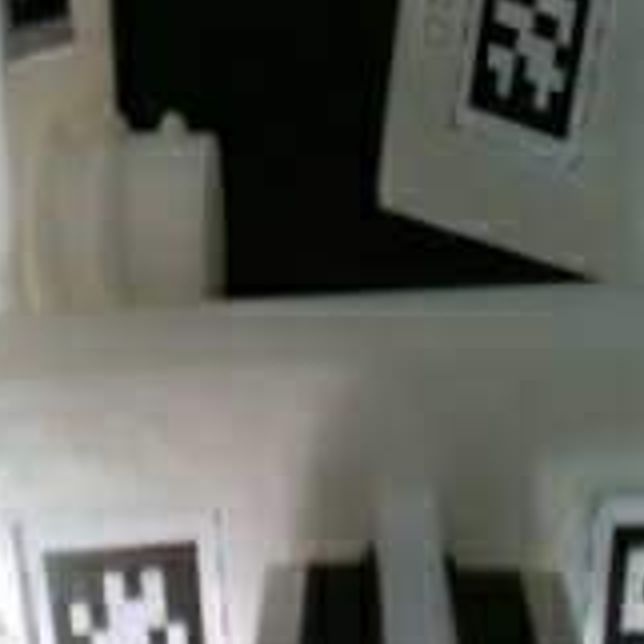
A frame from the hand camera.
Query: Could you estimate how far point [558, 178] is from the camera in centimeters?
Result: ~12.3 cm.
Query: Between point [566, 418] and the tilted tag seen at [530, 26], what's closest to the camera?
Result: Point [566, 418].
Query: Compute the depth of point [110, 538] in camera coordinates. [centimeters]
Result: ~7.5 cm.
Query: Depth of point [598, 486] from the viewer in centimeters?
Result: ~7.2 cm.
